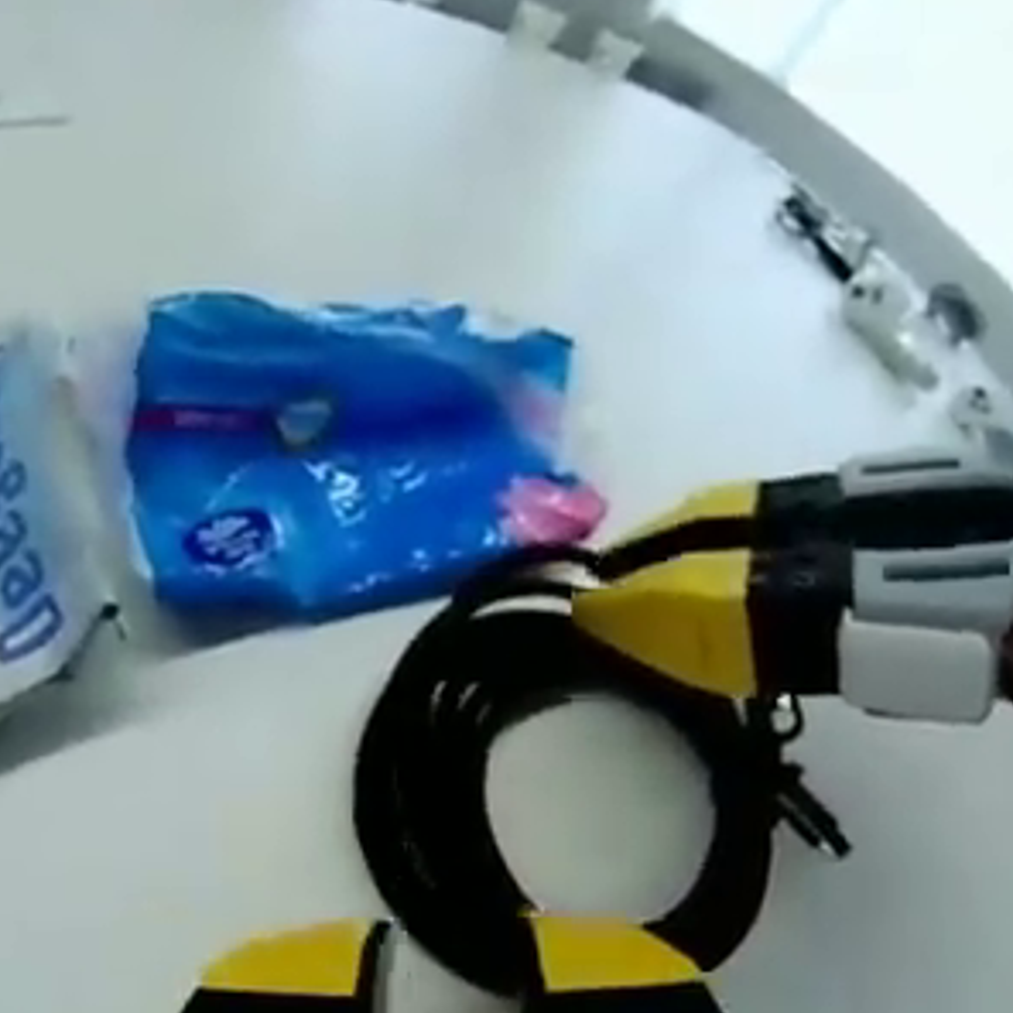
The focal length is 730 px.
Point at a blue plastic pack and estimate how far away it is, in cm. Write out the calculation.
Location: (337, 446)
Edges: (336, 305), (380, 606)
Size in the image = sqrt((380 - 336)**2 + (606 - 305)**2) = 304 px
True size ~ 7.3 cm
Depth = focal length * true size / size in the image = 730 * 7.3 / 304 = 17.5 cm
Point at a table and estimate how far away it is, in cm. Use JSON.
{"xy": [285, 145], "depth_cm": 30.3}
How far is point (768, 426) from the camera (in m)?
0.322
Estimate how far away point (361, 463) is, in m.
0.180
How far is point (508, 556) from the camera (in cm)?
18.2
